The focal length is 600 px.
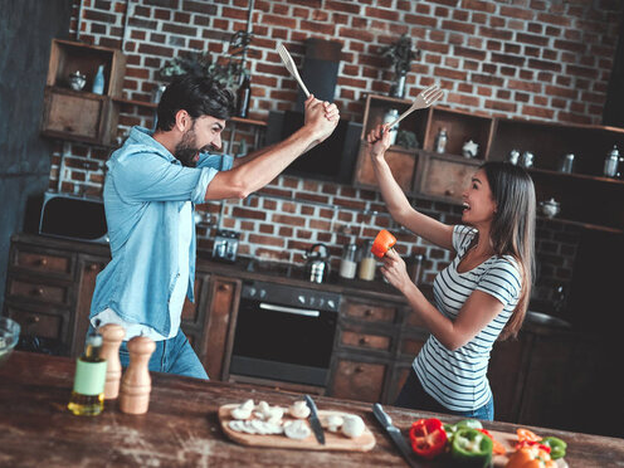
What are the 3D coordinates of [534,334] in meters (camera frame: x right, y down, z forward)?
(1.39, 0.63, 3.72)

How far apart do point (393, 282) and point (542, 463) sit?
0.82 meters

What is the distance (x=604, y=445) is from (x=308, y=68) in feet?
10.3

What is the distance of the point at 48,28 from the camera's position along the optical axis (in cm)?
394

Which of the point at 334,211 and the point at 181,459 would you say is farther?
the point at 334,211

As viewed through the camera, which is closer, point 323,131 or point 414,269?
point 323,131

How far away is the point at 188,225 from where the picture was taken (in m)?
2.17

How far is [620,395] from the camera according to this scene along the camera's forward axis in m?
3.67

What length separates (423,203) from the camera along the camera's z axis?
4416 millimetres

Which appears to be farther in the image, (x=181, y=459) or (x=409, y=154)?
(x=409, y=154)

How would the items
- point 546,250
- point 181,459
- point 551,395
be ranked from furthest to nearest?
point 546,250
point 551,395
point 181,459

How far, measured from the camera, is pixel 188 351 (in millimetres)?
2205

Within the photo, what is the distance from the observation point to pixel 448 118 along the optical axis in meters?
4.28

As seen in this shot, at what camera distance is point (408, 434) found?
1.57m

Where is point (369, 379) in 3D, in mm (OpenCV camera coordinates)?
(369, 936, 3848)

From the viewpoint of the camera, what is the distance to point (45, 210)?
3.95 metres

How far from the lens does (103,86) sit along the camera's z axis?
163 inches

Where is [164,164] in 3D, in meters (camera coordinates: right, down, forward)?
(-0.48, -0.23, 1.97)

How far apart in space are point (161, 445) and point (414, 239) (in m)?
3.36

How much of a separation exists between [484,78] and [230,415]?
3.58 metres

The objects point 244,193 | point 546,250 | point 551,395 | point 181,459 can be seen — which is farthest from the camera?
point 546,250

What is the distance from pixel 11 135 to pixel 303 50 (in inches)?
78.2

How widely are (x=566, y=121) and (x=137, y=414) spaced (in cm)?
397
